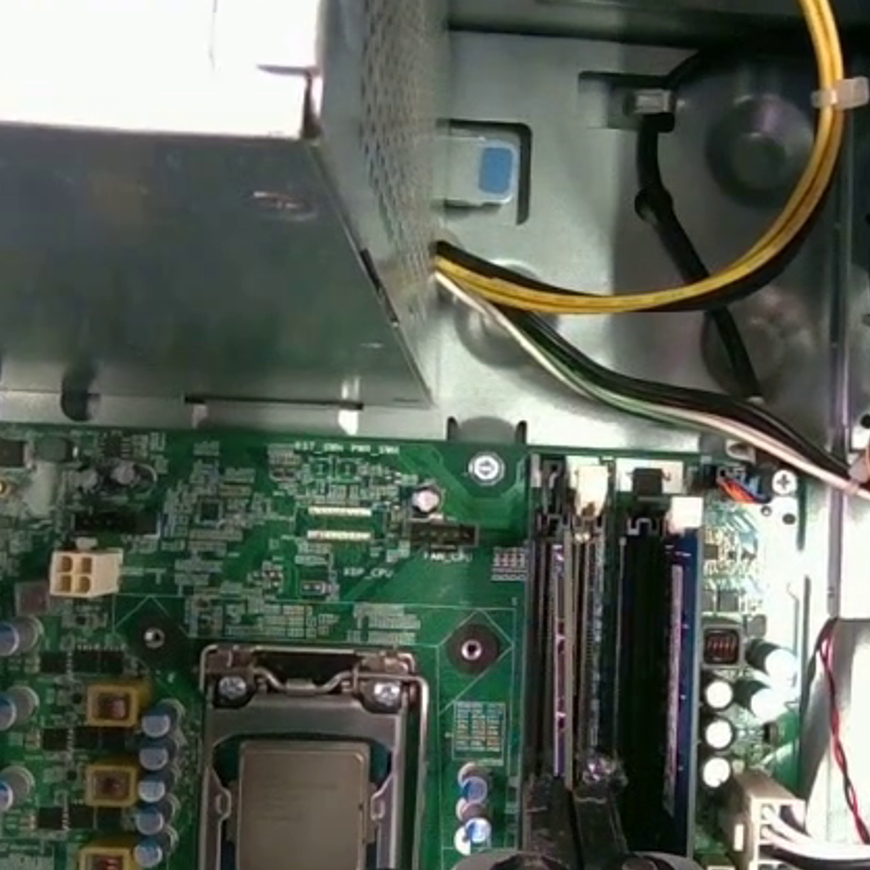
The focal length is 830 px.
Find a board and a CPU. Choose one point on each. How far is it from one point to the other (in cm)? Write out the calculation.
Board: pixel (273, 521), depth ≈ 19.7 cm
CPU: pixel (298, 810), depth ≈ 18.9 cm
Offset in the image plane ≈ 6.7 cm
Depth offset = 19.7 - 18.9 = 0.8 cm
Total distance = sqrt(offset in the image plane^2 + depth offset^2) = sqrt(6.7^2 + 0.8^2) = 6.7 cm
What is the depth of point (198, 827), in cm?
19.0
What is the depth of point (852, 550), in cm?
20.8
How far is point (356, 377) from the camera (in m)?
0.164
